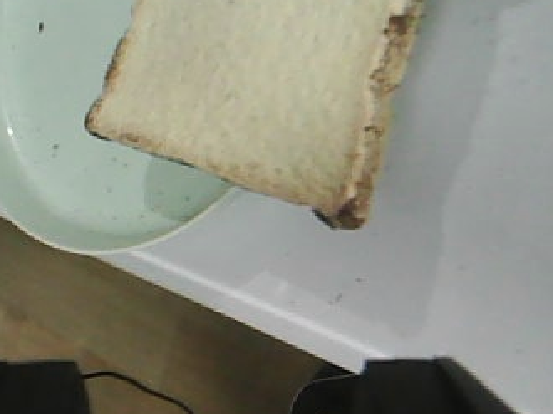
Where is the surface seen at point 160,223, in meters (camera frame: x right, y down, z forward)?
(-0.042, 0.006, 0.296)

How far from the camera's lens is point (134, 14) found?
0.932 ft

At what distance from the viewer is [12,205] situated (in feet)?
1.069

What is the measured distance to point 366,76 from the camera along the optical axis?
23.5 cm

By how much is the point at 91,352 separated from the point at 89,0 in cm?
112.9

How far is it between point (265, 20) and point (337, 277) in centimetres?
8.4

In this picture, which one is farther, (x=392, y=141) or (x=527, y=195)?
(x=392, y=141)

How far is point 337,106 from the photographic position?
0.778 ft

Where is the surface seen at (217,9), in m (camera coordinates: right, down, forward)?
(-0.019, -0.064, 0.263)

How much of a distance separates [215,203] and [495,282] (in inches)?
3.64

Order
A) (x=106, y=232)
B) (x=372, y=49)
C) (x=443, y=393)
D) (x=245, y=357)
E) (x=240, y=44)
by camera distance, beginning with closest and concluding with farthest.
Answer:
(x=443, y=393)
(x=372, y=49)
(x=240, y=44)
(x=106, y=232)
(x=245, y=357)

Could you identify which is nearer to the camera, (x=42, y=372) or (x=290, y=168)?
(x=42, y=372)

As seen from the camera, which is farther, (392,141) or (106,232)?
(106,232)

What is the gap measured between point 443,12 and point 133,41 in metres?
0.104

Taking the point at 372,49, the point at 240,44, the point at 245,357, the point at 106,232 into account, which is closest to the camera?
the point at 372,49

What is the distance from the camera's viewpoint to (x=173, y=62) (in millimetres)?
271

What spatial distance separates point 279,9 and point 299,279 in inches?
3.41

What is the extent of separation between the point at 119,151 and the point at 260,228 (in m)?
0.068

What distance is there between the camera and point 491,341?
0.238 m

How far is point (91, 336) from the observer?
54.35 inches

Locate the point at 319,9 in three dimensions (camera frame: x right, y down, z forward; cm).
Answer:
(1.3, -5.9, 24.4)

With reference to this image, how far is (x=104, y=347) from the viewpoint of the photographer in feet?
4.473

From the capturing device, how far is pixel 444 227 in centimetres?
24.8
